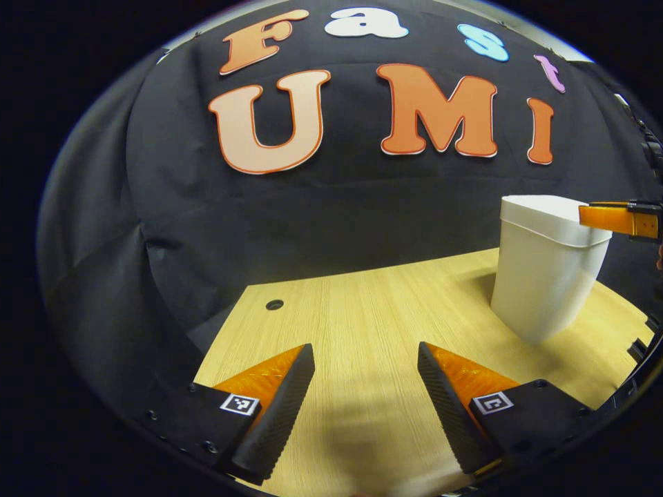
Give me the direct distance from the spot at pixel [277, 168] to the spot at pixel [291, 324]. Measure in centimetres. Digits only.
45.1
Distance of the spot at pixel [291, 324] from the lens (centimetres)? Digits only.
51.9
How far away from the viewer does the spot at pixel [277, 168] sit (centimetres)? Digits only.
53.8
Quick one: depth of the spot at pixel [277, 279] (centimetres)? Digits only.
70.0
distance from camera to the spot at pixel [266, 270] (centimetres)? Digits only.
67.7
the depth at the spot at pixel [284, 124] (centimetres)? Digits only.
48.2
Between the spot at pixel [277, 279] and the spot at pixel [344, 371], what's the distance (centimetres)? Digits only.
42.2
Need the farther of the spot at pixel [485, 232] and the spot at pixel [344, 371] from the camera.
spot at pixel [485, 232]
